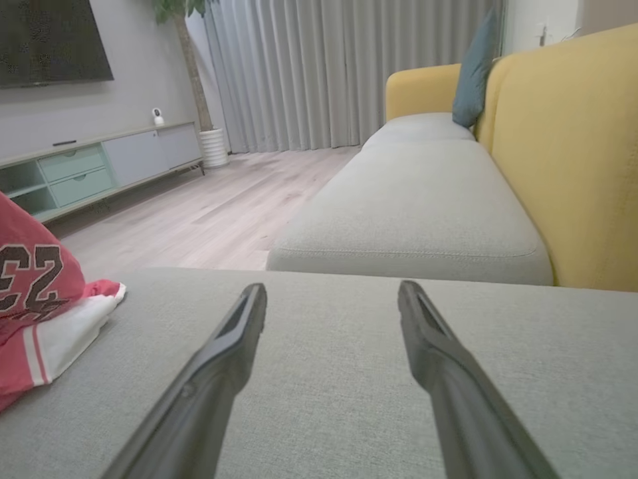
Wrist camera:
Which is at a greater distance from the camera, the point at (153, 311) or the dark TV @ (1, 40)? the dark TV @ (1, 40)
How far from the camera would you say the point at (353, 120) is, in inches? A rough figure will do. around 146in
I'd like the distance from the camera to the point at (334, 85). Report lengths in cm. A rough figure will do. around 364cm
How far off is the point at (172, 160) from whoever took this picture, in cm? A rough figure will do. around 286cm
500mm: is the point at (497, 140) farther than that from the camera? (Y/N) Y
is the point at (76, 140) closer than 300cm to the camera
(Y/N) Y
